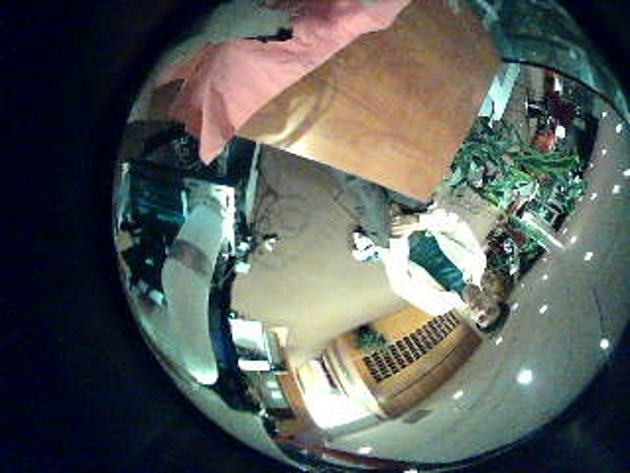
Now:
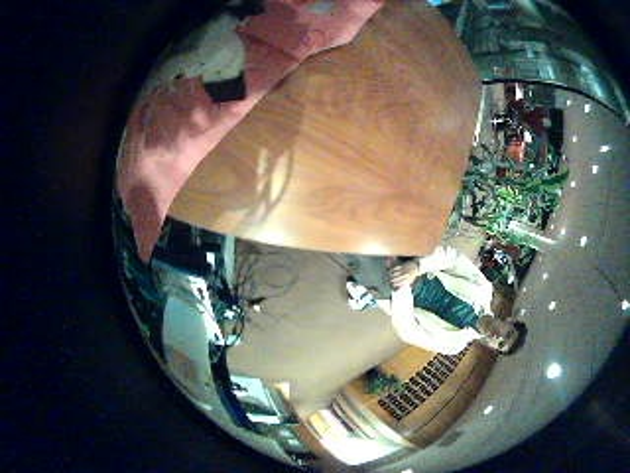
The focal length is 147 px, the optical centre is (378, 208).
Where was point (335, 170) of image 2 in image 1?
[345, 106]
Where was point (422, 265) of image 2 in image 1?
[422, 220]
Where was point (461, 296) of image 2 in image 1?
[453, 260]
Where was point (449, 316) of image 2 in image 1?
[439, 276]
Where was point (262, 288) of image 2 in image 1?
[277, 227]
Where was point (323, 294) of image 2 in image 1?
[331, 241]
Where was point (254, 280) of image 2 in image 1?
[270, 219]
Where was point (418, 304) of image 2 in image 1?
[413, 258]
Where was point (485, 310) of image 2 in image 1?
[473, 279]
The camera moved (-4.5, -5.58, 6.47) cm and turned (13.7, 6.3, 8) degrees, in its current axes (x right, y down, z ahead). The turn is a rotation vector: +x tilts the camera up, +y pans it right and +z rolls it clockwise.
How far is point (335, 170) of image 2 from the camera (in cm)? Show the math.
In image 1: (345, 106)
Lens distortion: too large to triangulate
Depth ≈ 16.0 cm
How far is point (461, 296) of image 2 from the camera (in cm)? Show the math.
In image 1: (453, 260)
Lens distortion: too large to triangulate
Depth ≈ 61.3 cm
